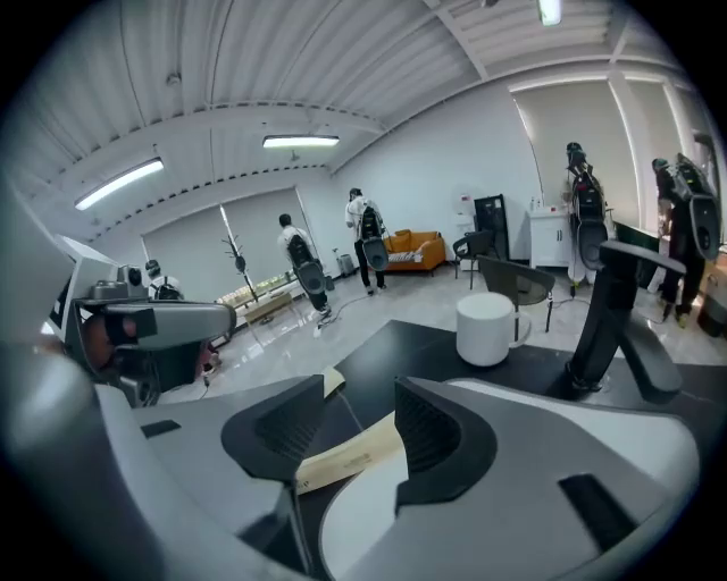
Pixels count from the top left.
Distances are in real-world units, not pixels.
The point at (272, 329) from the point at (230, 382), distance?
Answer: 1.13 meters.
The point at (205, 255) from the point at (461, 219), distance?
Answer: 4.58 meters.
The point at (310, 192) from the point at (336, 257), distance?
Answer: 1.70 meters.
